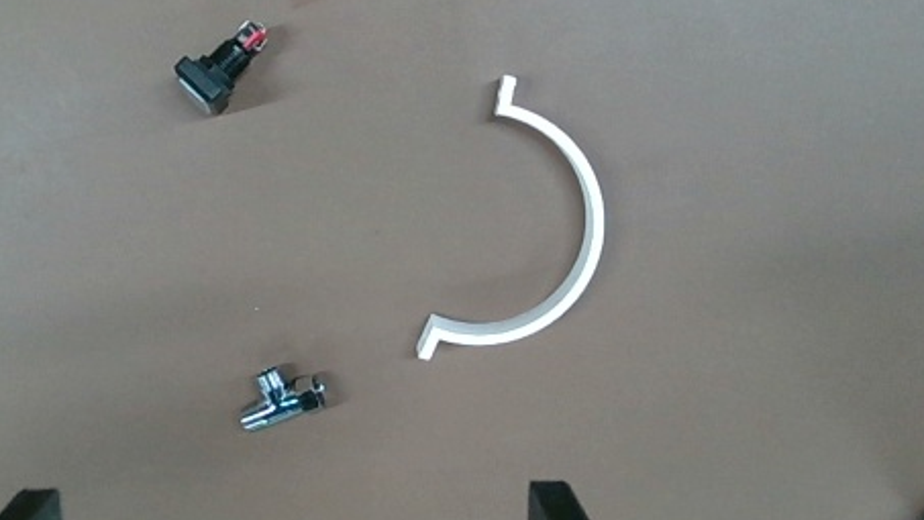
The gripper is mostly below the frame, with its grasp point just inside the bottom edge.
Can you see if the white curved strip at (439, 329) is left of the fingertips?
no
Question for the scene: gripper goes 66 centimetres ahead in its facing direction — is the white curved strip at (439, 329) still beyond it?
no
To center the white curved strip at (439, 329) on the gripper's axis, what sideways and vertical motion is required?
right 7.0 centimetres, then down 5.2 centimetres
